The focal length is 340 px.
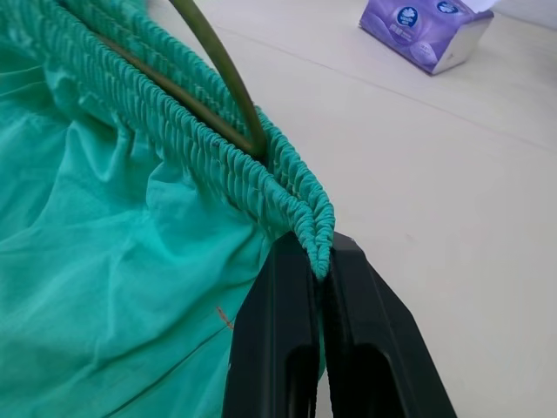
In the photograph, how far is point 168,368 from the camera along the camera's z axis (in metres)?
0.122

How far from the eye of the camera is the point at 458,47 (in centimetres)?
40.5

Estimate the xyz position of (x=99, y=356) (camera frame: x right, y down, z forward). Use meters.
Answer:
(-0.064, 0.055, 0.126)

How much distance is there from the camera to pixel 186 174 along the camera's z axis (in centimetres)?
13.2

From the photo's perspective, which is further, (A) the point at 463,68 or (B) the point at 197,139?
(A) the point at 463,68

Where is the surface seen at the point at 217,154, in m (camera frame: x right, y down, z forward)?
(-0.018, -0.017, 0.106)

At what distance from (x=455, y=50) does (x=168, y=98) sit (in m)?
0.413

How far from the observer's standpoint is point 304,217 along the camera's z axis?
0.281 feet

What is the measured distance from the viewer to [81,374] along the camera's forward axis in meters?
0.125

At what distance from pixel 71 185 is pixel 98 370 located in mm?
88

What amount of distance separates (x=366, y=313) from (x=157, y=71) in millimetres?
103

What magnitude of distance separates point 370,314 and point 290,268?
1.8cm

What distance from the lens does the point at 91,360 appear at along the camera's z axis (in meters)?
0.126

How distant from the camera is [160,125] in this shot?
124 mm

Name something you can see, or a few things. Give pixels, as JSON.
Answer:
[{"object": "hanger wire", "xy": [217, 62]}]

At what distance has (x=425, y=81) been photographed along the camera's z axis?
41.1cm

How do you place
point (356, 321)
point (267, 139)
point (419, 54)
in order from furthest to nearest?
1. point (419, 54)
2. point (267, 139)
3. point (356, 321)

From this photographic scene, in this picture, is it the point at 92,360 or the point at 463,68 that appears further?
the point at 463,68
